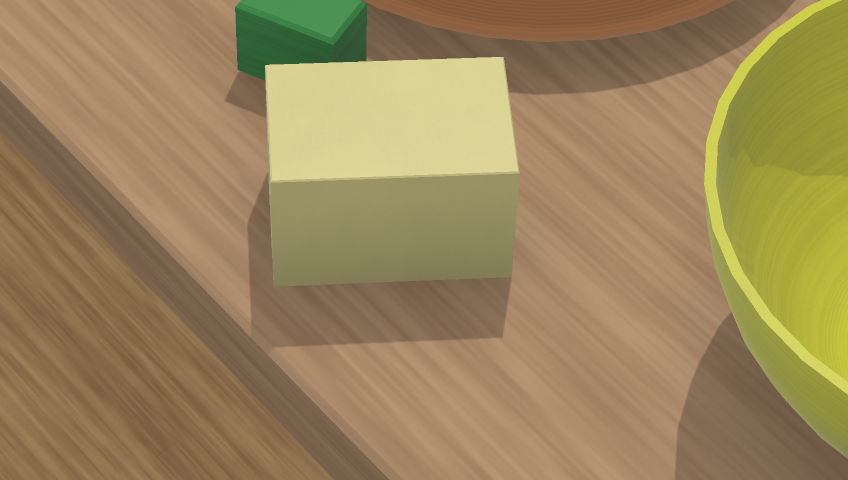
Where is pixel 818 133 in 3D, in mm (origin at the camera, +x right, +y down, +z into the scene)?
(110, -30, 713)

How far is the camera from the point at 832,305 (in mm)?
708

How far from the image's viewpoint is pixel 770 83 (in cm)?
69.2

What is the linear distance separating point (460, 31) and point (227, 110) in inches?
2.91

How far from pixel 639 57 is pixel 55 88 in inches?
7.03

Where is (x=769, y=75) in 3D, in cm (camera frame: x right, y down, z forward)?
(9.4, -4.5, 68.9)

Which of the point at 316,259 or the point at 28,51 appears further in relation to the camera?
the point at 28,51

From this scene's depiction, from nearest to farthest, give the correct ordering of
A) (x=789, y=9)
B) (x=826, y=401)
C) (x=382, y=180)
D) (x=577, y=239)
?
(x=826, y=401)
(x=382, y=180)
(x=577, y=239)
(x=789, y=9)

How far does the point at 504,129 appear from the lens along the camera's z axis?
0.70 m

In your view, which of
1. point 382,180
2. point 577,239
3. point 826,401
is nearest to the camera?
point 826,401

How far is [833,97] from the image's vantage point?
0.71m

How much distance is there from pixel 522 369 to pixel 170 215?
11.4 centimetres

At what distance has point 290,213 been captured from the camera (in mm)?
695

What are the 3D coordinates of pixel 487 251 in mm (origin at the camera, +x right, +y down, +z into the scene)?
(18, 3, 713)

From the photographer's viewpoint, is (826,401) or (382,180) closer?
(826,401)

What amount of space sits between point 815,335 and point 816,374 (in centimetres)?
8.9

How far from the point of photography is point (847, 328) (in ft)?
2.31

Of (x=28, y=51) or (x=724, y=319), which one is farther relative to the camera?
(x=28, y=51)

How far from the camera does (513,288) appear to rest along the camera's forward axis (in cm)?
71.9

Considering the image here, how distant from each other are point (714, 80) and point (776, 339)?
175mm

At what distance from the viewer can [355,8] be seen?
29.65 inches

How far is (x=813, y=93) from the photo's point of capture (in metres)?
0.71

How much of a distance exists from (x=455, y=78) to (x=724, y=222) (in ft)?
0.30
